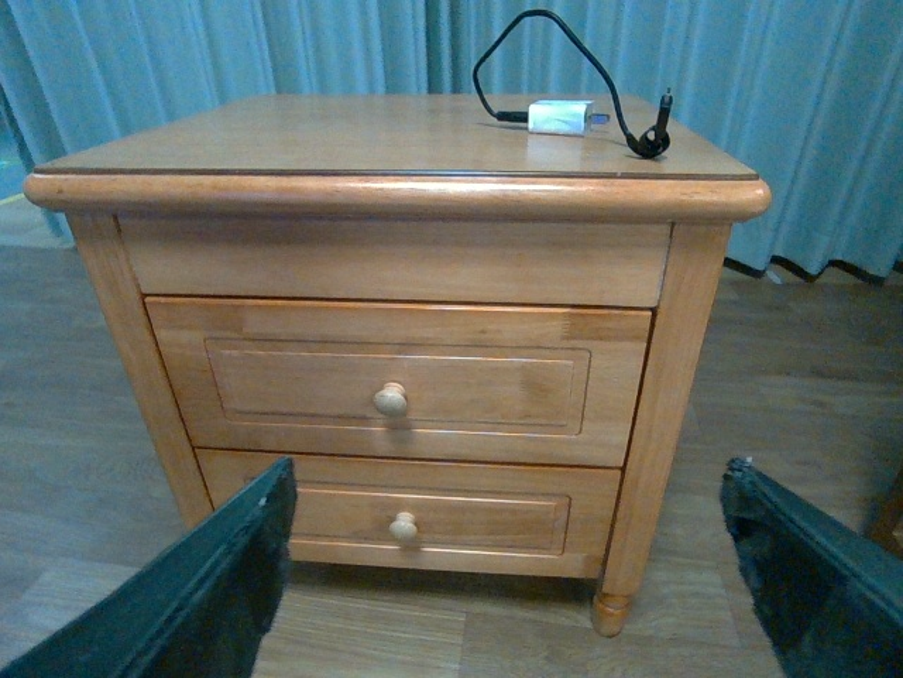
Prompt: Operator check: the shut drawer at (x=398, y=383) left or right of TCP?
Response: To bring the tool in line with the shut drawer at (x=398, y=383), nudge it left.

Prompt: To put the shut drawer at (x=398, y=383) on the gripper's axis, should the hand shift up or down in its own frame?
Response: In the gripper frame, the vertical direction toward the shut drawer at (x=398, y=383) is down.

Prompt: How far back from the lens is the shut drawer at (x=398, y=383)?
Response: From the viewpoint of this photo, the shut drawer at (x=398, y=383) is 437 millimetres away.

